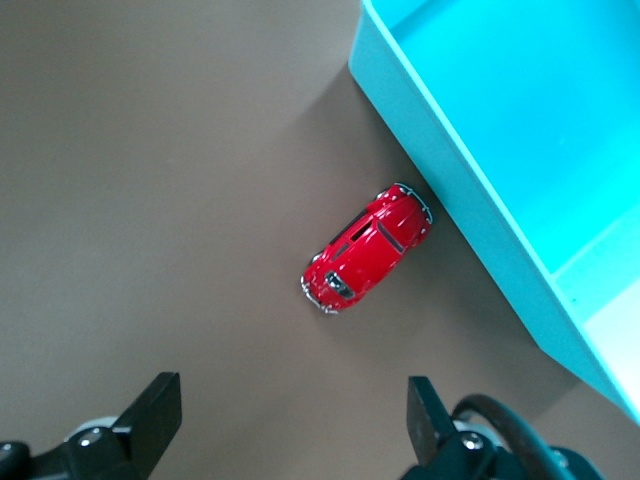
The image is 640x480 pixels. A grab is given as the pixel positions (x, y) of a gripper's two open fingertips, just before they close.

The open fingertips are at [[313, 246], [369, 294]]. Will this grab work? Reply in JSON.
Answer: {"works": true}

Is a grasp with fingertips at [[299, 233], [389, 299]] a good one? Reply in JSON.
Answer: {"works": true}

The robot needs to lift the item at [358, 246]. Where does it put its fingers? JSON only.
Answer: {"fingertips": [[335, 217], [390, 278]]}

